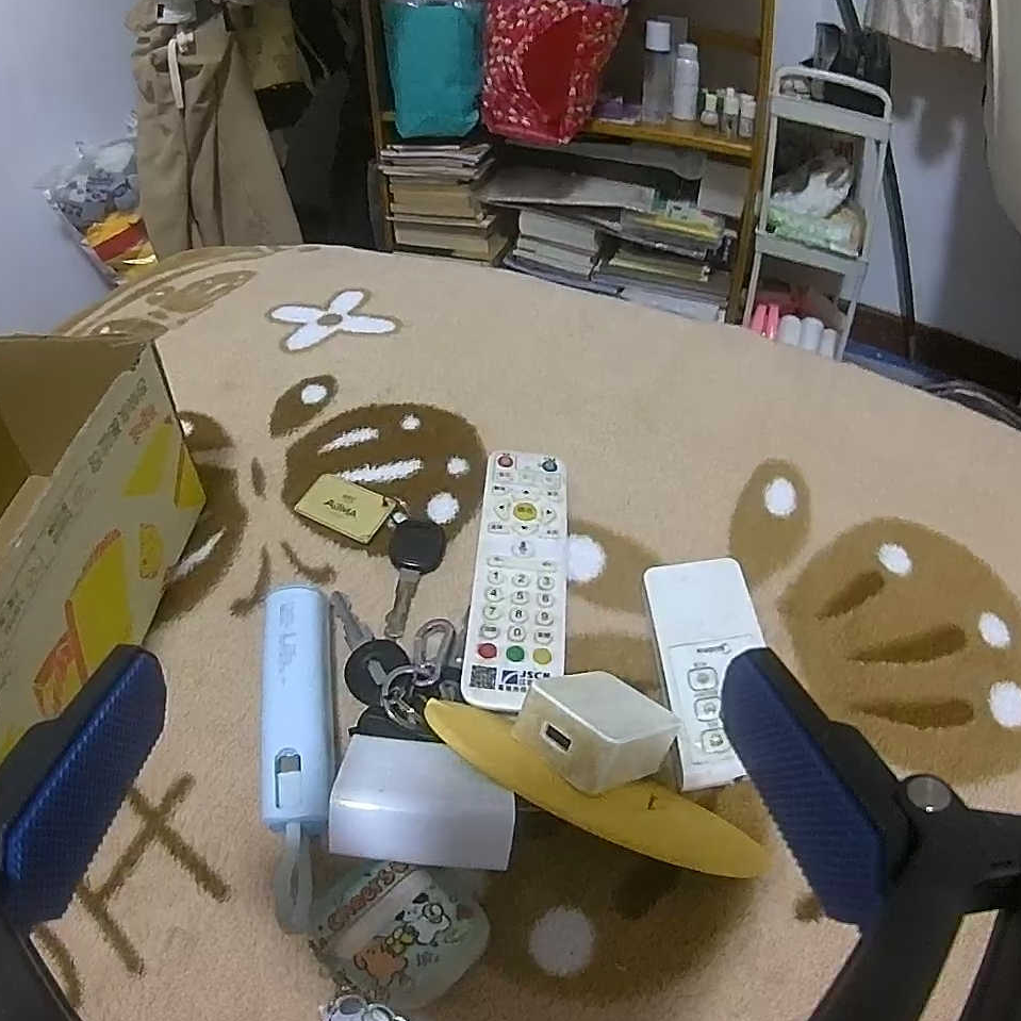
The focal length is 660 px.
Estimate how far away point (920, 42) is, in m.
0.679
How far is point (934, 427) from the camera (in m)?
0.370
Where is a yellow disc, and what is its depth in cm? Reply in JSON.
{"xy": [595, 805], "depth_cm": 19.6}
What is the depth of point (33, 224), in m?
1.075
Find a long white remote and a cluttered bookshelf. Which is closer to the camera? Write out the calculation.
Long white remote: at (517, 576), depth ~ 29.0 cm
Cluttered bookshelf: at (574, 108), depth ~ 88.0 cm
Comparison: 29.0 < 88.0
Closer: long white remote
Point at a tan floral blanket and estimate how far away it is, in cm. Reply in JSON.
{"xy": [872, 438], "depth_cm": 36.2}
